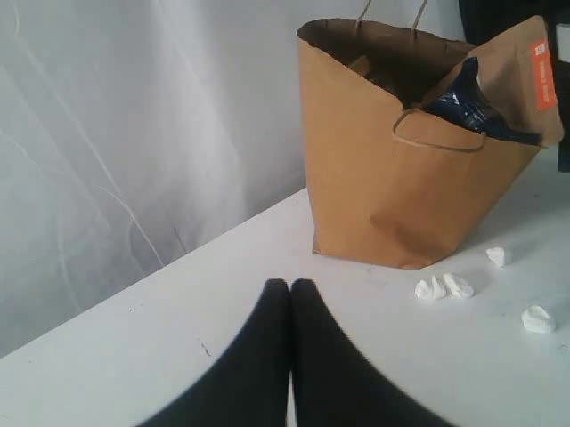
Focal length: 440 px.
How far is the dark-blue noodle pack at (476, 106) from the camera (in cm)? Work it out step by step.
True size ~ 7.6 cm
Edge pixels: (451, 84), (517, 142)
Apparent size = sqrt((517 - 451)**2 + (142 - 84)**2) = 88 px
Distance = focal length * true size / apparent size = 440 * 7.6 / 88 = 38.0 cm
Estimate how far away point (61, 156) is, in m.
0.699
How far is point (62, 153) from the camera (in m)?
0.699
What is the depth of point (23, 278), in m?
0.718
